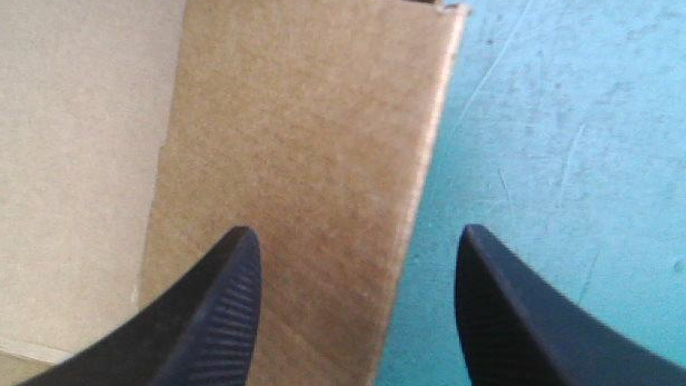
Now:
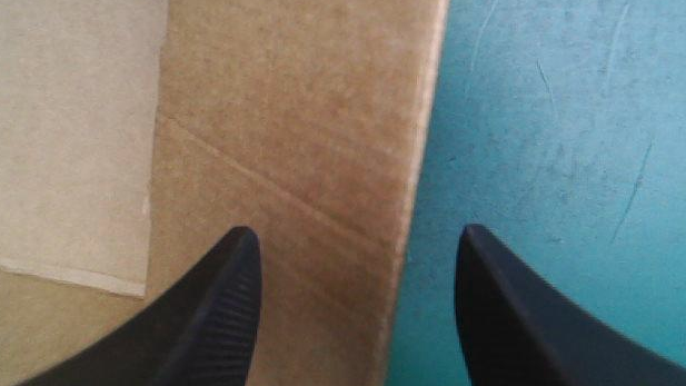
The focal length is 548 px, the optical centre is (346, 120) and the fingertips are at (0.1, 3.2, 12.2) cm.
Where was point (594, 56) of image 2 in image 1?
[550, 169]
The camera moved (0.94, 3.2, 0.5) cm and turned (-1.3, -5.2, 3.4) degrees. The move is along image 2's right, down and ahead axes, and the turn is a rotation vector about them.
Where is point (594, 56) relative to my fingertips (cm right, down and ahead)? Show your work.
Match in image 1: (550, 169)
Lens distortion: small
With the camera's turn undone = (550, 169) rotated by (1.3, 5.2, -3.4) degrees = (611, 144)
Disparity in y = 144 - 56 = 88 px
Pixels from centre = 144 - 120 = 24 px
Depth = (focal length × move down - pixels from centre × move ahead) / disparity = (548 × 3.2 - 24 × 0.5) / 88 = (1753.6 - 12) / 88 = 1741.6 / 88 = 19.8 cm
Right of the camera = (x - centre x) × depth / focal length = (594 - 346) × 19.8 / 548 = 9.0 cm
Down from the camera = (y - centre y) × depth / focal length = (56 - 120) × 19.8 / 548 = -2.3 cm
From the fingertips = (right, down, depth) - fingertips = (9.0, -2.3, 19.8) - (0.1, 3.2, 12.2) = (8.9, -5.5, 7.6) cm
Between the fingers? no
